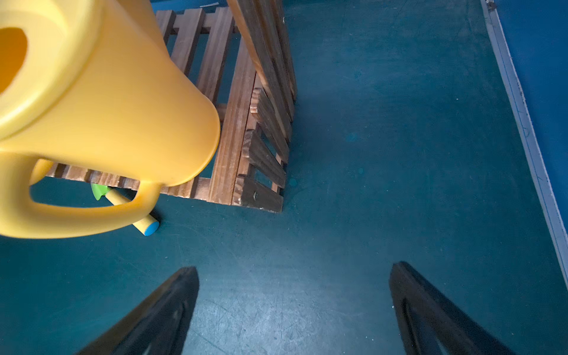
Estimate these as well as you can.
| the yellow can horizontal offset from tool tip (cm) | left: 9 |
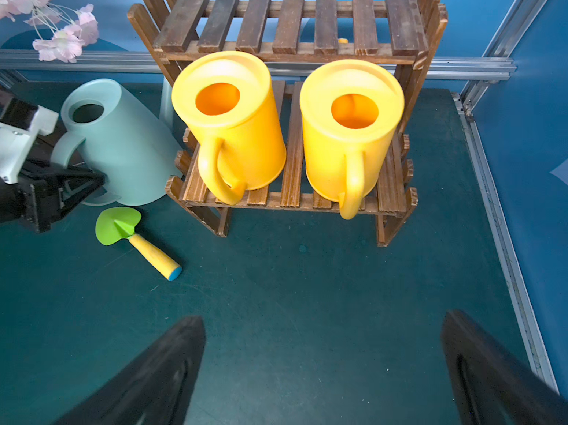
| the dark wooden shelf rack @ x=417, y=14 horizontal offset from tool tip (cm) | right: 11 |
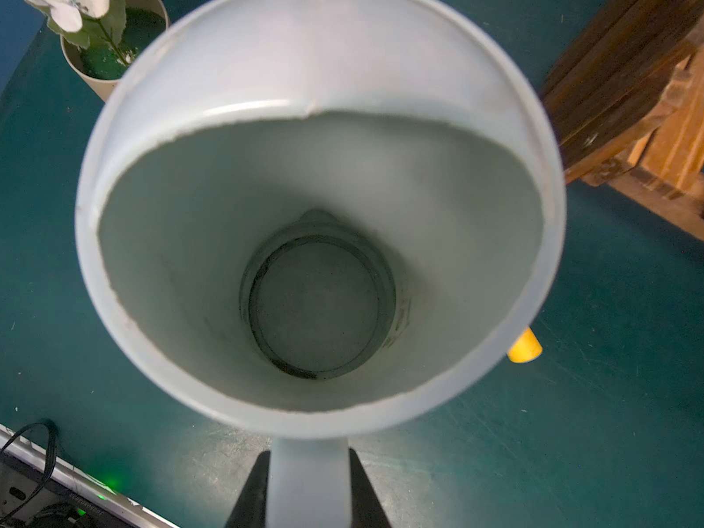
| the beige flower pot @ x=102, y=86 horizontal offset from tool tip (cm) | left: 15 |
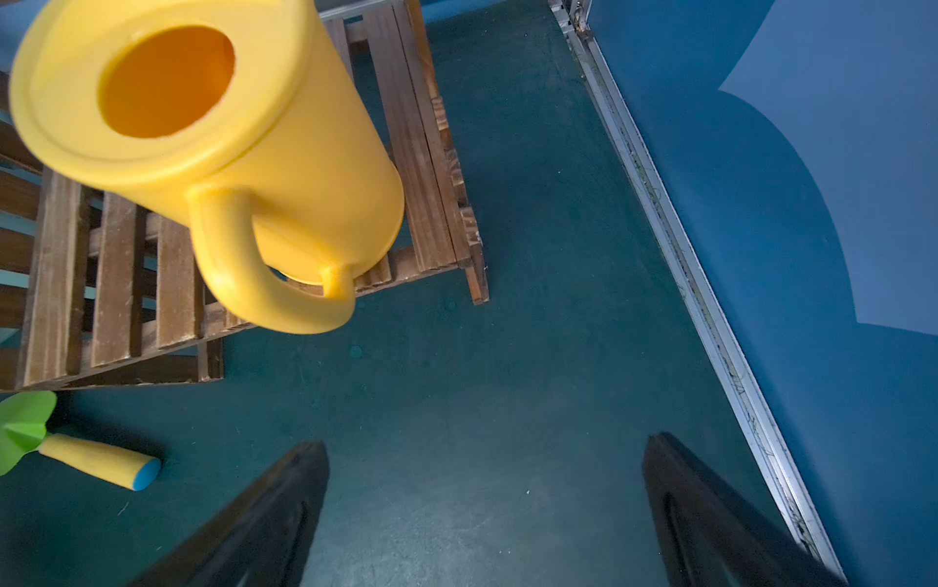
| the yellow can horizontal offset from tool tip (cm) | left: 7 |
